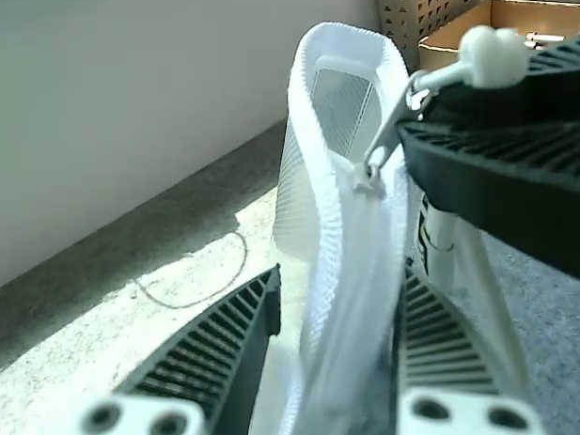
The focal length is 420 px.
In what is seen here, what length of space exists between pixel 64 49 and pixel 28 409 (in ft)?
0.966

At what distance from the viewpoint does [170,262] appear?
0.391m

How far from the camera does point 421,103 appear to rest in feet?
0.362

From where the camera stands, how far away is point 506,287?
0.299m

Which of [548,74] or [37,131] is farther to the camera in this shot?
[37,131]

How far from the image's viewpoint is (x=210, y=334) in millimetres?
104

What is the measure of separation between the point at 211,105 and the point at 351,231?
16.11 inches

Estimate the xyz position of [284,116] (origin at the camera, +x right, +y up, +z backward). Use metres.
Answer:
(-0.007, 0.131, -0.548)

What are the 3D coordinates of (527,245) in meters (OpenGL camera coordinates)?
(0.045, -0.005, -0.081)

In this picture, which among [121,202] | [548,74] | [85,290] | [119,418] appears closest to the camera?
[119,418]

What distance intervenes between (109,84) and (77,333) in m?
0.230

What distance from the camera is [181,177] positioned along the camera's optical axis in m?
0.494

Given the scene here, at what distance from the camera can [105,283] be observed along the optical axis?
1.275 ft

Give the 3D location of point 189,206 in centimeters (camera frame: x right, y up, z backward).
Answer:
(-10.7, 1.2, -45.2)

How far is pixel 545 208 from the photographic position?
0.076 meters

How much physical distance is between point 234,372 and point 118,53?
0.395 metres

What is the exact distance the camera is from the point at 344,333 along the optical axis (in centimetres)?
10.3

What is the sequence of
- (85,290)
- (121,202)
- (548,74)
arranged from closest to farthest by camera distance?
1. (548,74)
2. (85,290)
3. (121,202)

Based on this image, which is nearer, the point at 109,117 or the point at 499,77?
the point at 499,77

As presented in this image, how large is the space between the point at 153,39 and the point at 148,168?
13.2cm

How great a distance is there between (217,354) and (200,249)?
30.8 centimetres

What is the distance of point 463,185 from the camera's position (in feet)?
0.298

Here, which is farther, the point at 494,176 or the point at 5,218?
the point at 5,218
